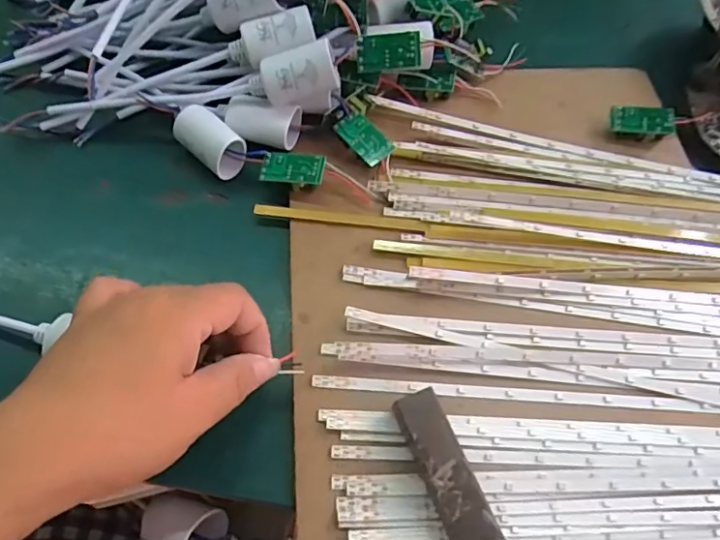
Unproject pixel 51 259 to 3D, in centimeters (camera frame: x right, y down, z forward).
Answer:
(-17.9, -0.6, 30.4)

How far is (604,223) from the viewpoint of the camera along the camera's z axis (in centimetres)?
33.5

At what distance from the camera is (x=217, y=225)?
33.0 cm

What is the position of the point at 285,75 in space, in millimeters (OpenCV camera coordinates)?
(-43, -113, 315)

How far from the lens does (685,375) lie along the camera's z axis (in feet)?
0.982

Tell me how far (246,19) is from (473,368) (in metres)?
0.244

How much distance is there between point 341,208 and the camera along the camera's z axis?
1.085ft

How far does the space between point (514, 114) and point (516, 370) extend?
0.185 metres

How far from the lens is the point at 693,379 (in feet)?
0.980

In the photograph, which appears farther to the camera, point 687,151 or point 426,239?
point 687,151

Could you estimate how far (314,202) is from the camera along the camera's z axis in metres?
0.332

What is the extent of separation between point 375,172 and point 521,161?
0.305 feet

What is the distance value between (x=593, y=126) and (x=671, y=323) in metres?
0.146

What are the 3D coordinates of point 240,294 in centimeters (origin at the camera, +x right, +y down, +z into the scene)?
(-5.4, 1.1, 24.2)

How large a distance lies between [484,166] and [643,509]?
0.675 ft

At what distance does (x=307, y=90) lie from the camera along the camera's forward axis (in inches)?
12.68

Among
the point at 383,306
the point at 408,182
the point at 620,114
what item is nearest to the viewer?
the point at 383,306

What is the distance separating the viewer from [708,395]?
11.66 inches

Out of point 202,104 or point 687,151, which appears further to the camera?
point 687,151

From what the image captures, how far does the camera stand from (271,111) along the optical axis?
1.098ft

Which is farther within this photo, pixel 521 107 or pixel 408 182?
pixel 521 107

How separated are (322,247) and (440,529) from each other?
0.160 meters

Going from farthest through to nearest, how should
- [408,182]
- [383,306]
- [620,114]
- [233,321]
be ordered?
[620,114] > [408,182] > [383,306] > [233,321]
